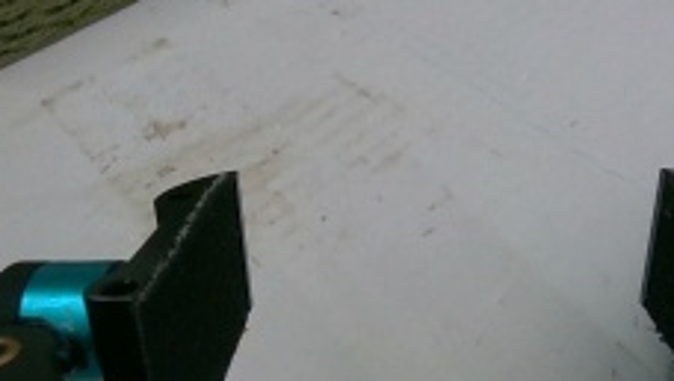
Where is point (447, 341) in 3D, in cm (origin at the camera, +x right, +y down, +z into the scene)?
(3.9, 5.3, 22.1)

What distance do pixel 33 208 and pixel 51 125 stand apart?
0.057 meters

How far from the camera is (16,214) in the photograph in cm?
30.2

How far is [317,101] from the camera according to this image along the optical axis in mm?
321

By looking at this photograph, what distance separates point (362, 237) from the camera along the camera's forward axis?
0.259 m

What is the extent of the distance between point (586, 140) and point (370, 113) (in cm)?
10.0

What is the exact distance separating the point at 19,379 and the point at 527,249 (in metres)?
0.204

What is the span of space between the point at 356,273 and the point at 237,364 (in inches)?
2.19

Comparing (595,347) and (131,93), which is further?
(131,93)

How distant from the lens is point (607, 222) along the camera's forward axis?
0.802 ft

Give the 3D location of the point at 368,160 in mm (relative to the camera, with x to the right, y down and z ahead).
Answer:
(14, -13, 289)

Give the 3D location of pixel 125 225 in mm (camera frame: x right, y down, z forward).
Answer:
(-90, 16, 285)

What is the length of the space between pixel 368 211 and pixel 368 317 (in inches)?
2.03

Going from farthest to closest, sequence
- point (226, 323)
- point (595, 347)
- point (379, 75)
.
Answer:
1. point (379, 75)
2. point (595, 347)
3. point (226, 323)

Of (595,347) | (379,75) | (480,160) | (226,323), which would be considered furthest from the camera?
(379,75)

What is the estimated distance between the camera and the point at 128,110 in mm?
341

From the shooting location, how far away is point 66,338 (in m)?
0.084

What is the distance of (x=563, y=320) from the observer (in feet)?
0.718

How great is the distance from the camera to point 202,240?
98mm

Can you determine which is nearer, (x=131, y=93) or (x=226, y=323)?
(x=226, y=323)

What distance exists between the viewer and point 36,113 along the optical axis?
352 mm

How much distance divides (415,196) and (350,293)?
54 millimetres

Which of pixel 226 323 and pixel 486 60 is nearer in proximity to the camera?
pixel 226 323
